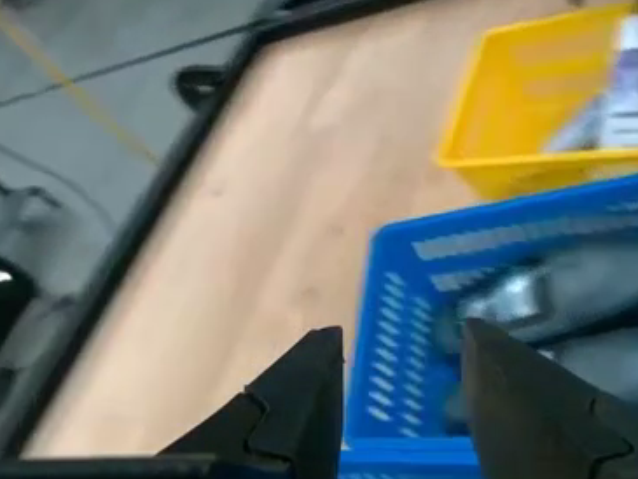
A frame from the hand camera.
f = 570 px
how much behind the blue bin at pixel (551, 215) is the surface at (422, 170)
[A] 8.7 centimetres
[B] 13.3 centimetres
B

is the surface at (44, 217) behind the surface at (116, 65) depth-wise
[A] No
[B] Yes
A

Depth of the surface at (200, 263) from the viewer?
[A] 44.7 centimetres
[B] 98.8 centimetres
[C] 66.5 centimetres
A

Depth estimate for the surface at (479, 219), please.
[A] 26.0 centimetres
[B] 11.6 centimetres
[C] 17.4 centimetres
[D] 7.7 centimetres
A

